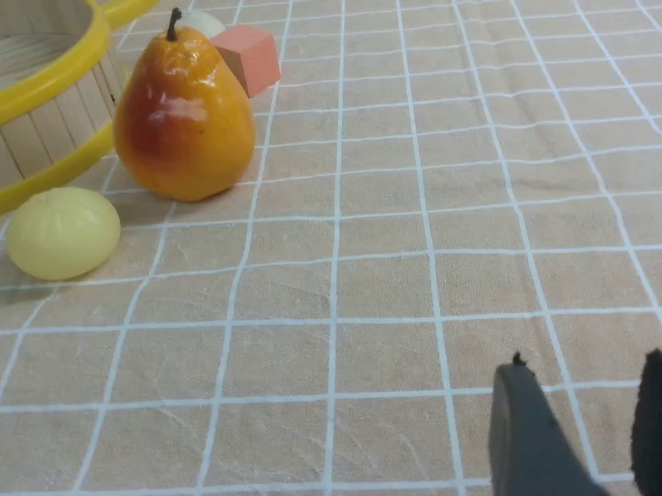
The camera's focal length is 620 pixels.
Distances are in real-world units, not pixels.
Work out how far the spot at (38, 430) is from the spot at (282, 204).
~166 mm
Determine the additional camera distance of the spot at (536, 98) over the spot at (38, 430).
~147 mm
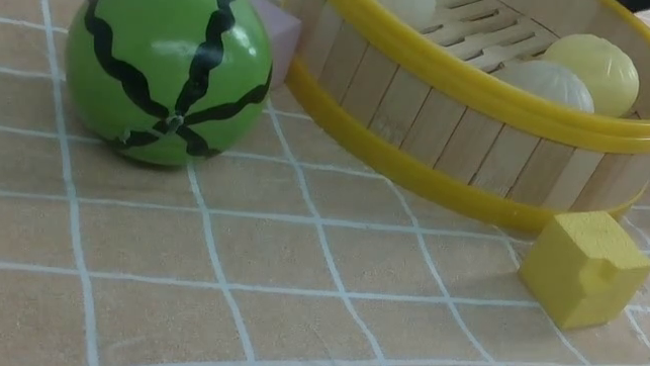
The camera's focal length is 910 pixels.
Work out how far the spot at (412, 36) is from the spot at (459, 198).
~78 mm
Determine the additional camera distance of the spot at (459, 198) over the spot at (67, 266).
~115 mm
